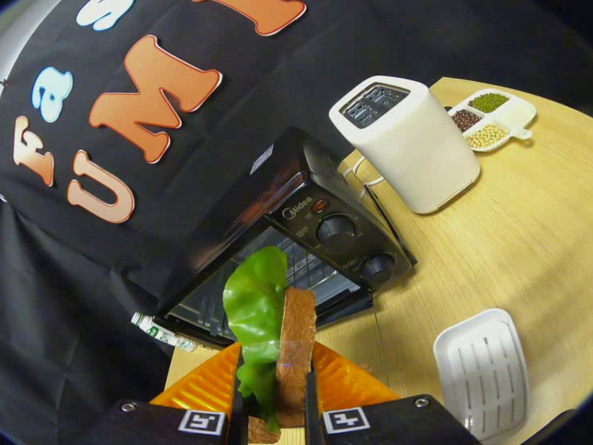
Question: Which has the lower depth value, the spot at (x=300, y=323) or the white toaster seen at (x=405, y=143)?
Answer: The spot at (x=300, y=323)

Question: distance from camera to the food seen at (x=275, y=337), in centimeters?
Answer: 11.4 centimeters

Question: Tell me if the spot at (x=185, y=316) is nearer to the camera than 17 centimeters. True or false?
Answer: False

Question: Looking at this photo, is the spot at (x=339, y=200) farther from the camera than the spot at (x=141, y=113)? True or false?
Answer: False

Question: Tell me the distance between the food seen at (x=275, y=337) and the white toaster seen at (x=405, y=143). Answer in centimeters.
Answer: 23.4 centimeters

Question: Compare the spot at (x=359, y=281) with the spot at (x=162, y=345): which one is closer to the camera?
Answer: The spot at (x=359, y=281)

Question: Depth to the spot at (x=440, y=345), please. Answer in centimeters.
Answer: 21.4 centimeters

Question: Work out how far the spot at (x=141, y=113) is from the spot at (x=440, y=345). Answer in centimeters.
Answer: 79.2 centimeters

